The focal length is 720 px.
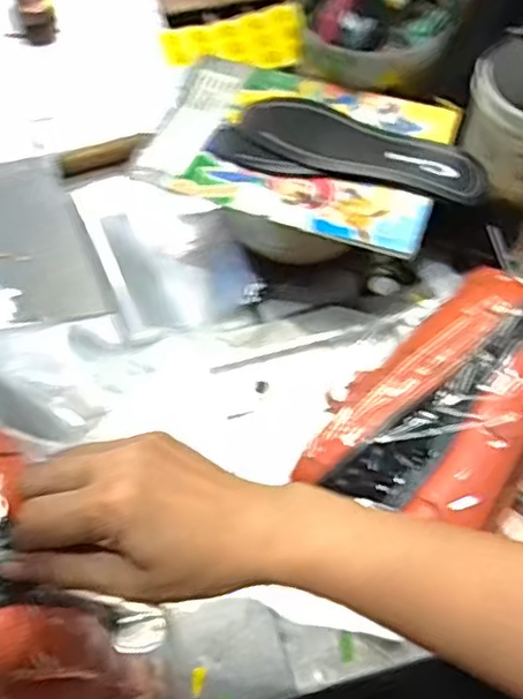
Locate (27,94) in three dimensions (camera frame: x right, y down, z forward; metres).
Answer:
(-0.261, -0.284, 0.819)

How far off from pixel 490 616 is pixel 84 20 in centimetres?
82.3

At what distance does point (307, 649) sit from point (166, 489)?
293 millimetres

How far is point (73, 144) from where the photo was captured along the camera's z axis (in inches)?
30.39

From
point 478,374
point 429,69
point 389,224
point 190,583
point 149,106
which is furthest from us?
point 149,106

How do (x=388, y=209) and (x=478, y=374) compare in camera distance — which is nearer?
(x=478, y=374)

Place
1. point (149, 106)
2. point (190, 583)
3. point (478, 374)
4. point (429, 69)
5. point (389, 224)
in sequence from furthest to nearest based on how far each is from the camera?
point (149, 106), point (429, 69), point (389, 224), point (478, 374), point (190, 583)

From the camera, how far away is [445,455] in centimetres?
48.8

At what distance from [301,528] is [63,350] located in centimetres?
37.1

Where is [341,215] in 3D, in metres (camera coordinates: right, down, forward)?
(0.066, -0.111, 0.596)

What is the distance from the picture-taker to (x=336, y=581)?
29.7 cm

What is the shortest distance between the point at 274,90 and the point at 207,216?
131mm

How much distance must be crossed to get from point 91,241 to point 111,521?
46.5cm

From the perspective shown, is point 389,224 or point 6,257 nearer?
point 389,224

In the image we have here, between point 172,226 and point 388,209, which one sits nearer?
point 388,209

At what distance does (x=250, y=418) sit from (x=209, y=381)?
0.170ft

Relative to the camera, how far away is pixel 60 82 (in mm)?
825

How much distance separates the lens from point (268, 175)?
0.624 metres

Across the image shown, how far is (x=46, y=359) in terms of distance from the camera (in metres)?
0.609

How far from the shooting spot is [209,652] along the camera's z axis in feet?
1.713

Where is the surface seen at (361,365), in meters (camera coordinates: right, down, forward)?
(0.085, 0.013, 0.606)

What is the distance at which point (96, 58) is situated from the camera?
0.844 meters

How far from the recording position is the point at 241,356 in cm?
63.1
